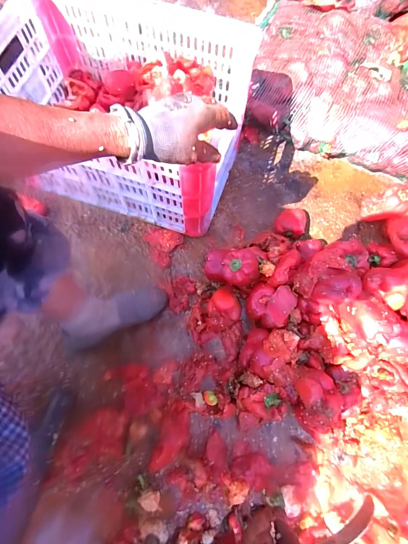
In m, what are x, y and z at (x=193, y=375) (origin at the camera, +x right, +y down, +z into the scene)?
(-0.023, 0.232, 0.679)

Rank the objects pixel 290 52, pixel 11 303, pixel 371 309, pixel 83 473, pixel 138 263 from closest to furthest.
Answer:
pixel 11 303
pixel 371 309
pixel 83 473
pixel 138 263
pixel 290 52

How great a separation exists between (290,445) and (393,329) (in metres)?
0.326

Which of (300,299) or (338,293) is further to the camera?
(300,299)

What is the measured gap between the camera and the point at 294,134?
86.1 centimetres

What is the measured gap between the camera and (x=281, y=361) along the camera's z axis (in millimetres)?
611

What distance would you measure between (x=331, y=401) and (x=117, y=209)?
66.4cm

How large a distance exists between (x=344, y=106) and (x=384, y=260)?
430mm

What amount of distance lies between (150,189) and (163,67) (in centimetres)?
31.2

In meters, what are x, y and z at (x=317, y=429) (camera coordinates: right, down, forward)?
(0.215, 0.300, 0.574)

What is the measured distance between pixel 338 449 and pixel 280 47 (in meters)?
1.044

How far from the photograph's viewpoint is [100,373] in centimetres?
68.9

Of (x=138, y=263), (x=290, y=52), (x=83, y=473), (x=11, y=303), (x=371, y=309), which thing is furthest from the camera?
(x=290, y=52)

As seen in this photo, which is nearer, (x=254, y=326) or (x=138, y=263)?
(x=254, y=326)

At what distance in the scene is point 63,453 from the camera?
63.7cm

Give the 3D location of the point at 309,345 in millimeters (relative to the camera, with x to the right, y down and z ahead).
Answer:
(219, 154, 635)

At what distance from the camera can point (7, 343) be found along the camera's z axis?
693 millimetres

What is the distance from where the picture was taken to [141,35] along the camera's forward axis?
756 mm

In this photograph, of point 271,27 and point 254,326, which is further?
point 271,27

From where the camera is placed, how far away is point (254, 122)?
91.2cm

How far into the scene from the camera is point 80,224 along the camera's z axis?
81.5cm

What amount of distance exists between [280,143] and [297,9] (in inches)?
17.06

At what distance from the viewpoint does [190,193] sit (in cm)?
63.4
